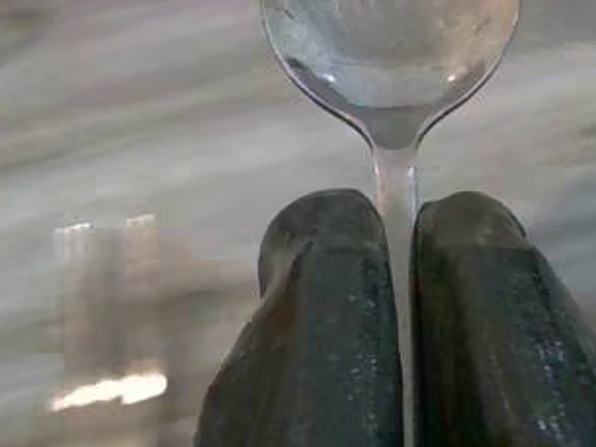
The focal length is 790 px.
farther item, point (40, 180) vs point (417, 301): point (40, 180)
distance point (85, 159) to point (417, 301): 21cm
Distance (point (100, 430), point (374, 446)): 12cm
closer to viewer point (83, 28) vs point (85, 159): point (85, 159)
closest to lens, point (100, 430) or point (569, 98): point (100, 430)
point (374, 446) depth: 6cm
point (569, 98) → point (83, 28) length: 24cm
